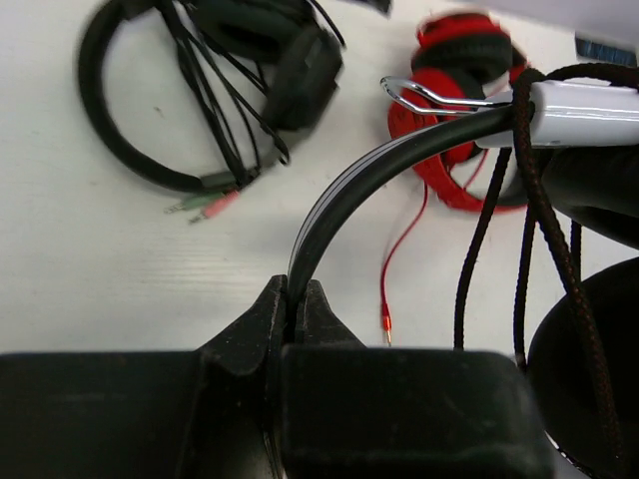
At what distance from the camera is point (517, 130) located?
0.108m

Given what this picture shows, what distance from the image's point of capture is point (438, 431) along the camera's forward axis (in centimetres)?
3.1

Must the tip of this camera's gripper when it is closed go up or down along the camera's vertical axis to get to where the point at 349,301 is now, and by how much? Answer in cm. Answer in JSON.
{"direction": "down", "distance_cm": 3.5}

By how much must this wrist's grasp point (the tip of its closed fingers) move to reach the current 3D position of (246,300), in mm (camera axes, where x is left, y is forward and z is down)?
(48, 168, 30)

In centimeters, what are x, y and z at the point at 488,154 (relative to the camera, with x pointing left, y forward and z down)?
(-18.3, 40.4, -9.2)

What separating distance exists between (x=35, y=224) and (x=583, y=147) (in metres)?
0.327

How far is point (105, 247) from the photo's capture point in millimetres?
291

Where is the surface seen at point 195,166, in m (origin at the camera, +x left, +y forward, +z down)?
(0.095, 0.318, -0.063)

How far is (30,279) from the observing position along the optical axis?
0.900 ft

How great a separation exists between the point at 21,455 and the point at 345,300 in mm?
319

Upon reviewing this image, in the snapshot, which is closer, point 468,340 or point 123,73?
point 123,73

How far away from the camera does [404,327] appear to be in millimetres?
356

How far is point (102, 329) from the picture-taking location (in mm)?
284

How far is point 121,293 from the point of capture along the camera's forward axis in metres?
0.291

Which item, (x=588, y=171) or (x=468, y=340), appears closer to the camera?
(x=588, y=171)

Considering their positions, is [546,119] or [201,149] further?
[201,149]

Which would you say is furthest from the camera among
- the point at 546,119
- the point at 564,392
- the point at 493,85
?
the point at 493,85

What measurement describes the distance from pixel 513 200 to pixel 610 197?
261mm

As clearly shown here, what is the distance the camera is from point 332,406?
32mm

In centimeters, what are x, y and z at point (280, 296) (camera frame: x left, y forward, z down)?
(1.0, 12.1, 1.7)

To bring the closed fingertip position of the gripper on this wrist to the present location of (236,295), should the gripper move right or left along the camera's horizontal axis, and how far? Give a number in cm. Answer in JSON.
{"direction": "left", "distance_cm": 5.6}

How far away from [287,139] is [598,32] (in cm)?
45.9

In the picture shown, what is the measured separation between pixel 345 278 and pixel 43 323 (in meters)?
0.232

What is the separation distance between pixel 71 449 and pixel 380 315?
0.334 metres

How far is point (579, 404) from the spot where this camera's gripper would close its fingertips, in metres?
0.119

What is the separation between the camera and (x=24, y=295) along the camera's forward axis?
10.71 inches

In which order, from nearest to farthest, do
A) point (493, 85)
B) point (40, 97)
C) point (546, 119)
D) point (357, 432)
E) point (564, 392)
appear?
1. point (357, 432)
2. point (546, 119)
3. point (564, 392)
4. point (40, 97)
5. point (493, 85)
